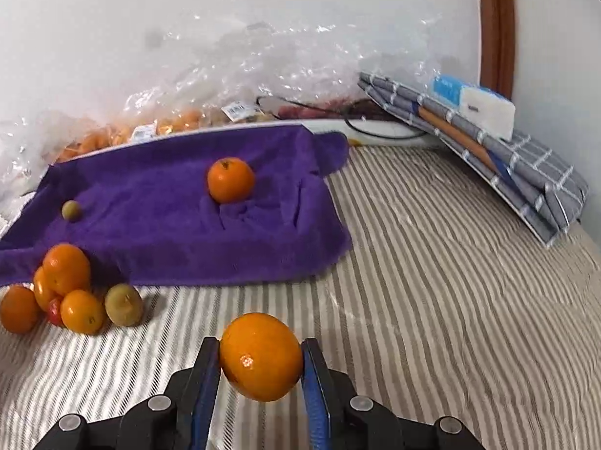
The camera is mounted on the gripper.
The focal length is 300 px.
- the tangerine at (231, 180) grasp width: 42 millimetres
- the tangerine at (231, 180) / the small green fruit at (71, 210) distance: 194 millimetres
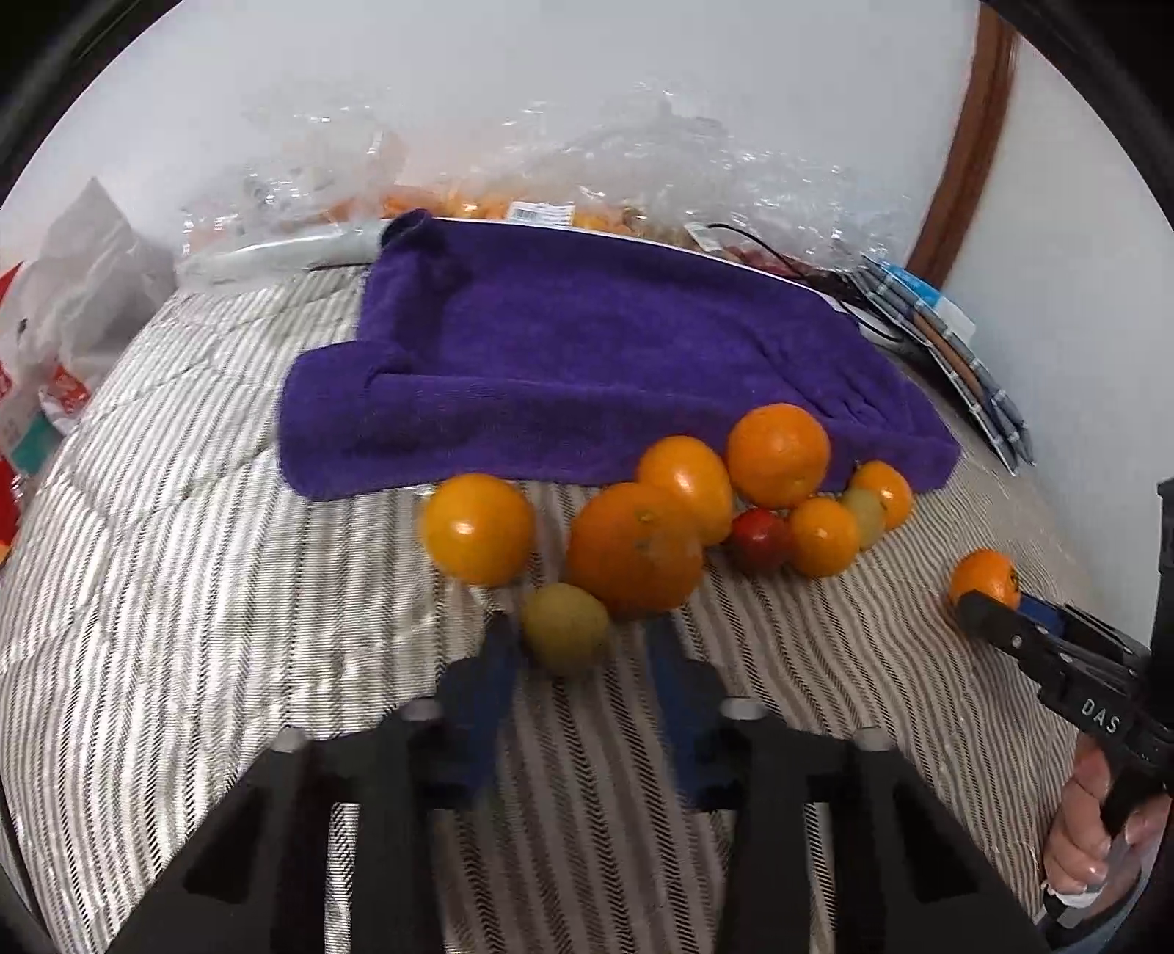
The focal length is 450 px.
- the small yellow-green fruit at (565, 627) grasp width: 26 millimetres
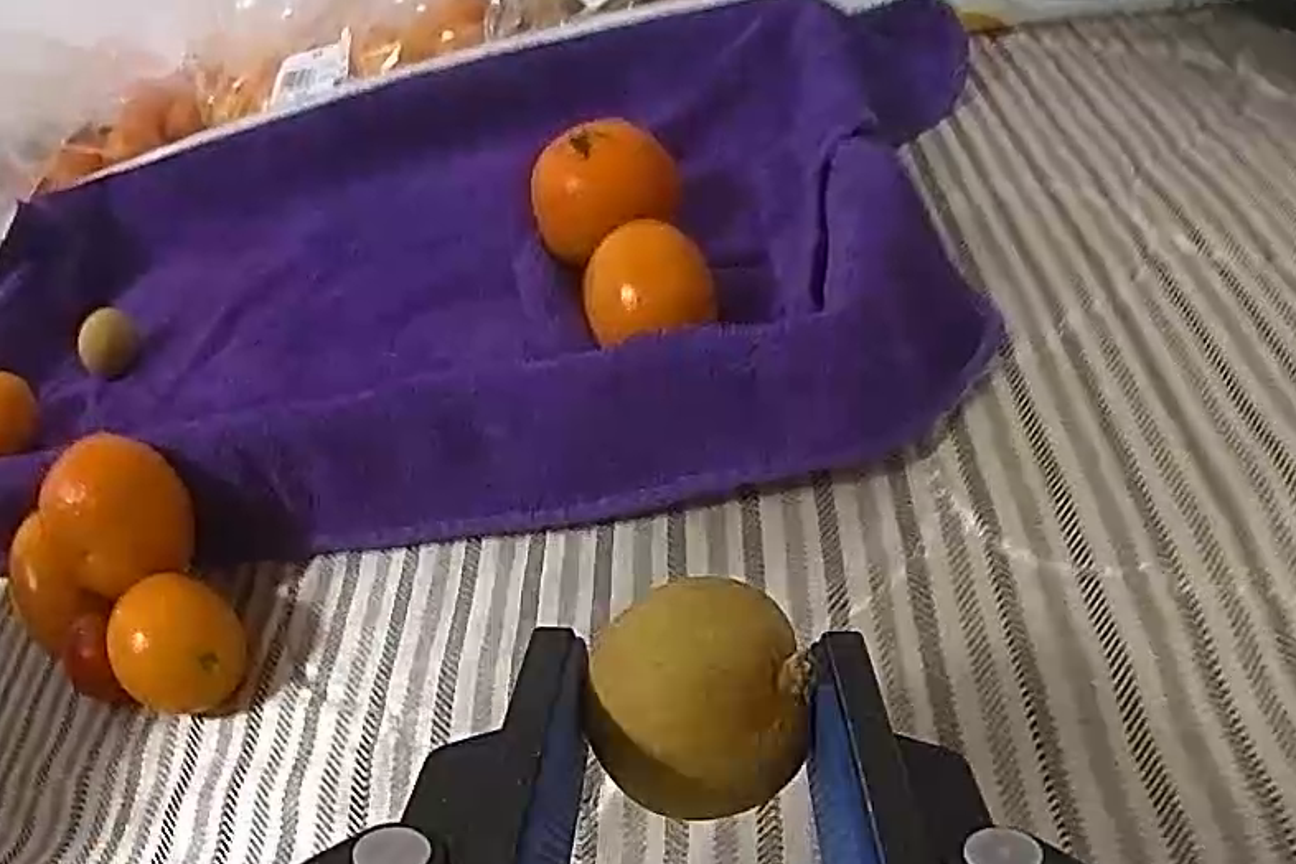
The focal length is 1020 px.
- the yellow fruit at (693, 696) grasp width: 23 millimetres
